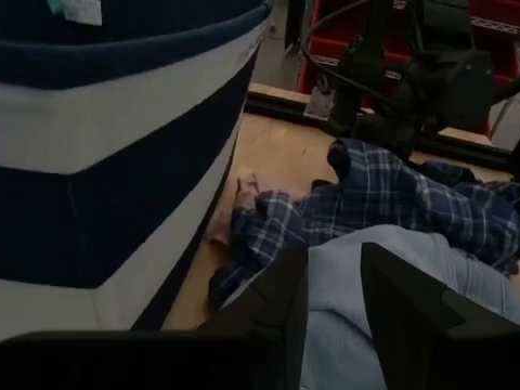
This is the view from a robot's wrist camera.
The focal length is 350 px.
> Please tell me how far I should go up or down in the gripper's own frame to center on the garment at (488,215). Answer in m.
0.068 down
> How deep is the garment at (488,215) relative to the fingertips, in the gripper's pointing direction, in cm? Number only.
19.9
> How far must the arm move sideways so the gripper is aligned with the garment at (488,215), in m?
0.158 right
